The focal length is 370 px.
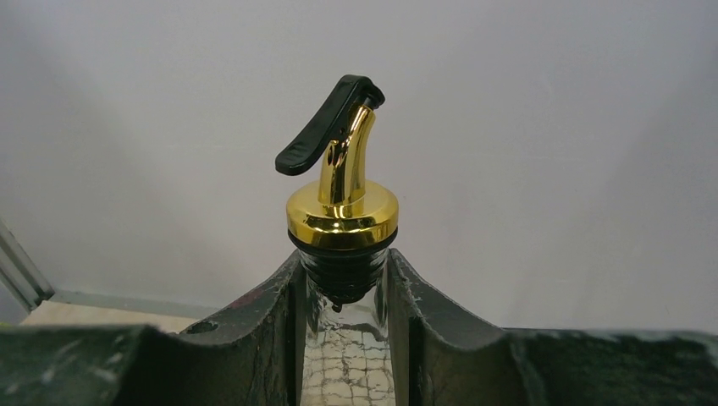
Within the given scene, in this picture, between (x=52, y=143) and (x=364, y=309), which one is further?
(x=52, y=143)

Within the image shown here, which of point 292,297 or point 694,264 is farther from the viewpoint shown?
point 694,264

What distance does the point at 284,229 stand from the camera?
0.43 meters

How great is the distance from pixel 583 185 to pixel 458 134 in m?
0.13

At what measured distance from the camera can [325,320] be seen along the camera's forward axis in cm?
12.8

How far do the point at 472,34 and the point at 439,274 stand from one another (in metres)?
0.26

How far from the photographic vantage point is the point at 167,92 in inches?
13.95

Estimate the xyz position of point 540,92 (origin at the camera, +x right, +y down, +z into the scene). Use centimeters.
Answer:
(15.3, -9.5, 30.6)

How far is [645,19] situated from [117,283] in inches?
26.40

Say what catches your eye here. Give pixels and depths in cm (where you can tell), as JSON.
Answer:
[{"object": "glass pourer bottle", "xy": [343, 359]}, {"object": "gold spout", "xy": [343, 211], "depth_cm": 10.9}]

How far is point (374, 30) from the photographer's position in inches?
11.78

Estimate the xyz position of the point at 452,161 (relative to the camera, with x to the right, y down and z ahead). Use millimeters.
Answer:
(89, -43, 351)

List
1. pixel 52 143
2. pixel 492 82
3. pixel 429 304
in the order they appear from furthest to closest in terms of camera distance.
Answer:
pixel 52 143 > pixel 492 82 > pixel 429 304

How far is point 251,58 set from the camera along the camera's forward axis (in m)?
0.33

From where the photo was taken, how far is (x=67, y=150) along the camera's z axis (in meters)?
0.41

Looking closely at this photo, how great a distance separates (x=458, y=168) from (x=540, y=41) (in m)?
0.13

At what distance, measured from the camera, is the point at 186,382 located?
0.151ft

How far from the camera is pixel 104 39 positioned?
334mm
